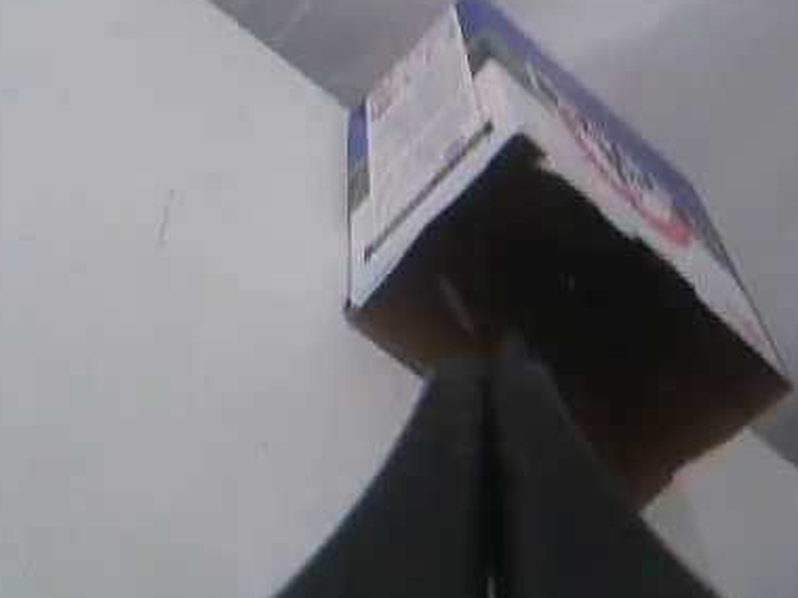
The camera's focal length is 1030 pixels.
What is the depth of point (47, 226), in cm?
43.7
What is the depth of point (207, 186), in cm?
55.9
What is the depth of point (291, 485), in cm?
43.4
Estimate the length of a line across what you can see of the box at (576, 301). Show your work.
Physical span ≈ 33.5 cm
Endpoints: (359, 106), (729, 438)
Apparent span = sqrt((729 - 359)^2 + (438 - 106)^2) = 497 px
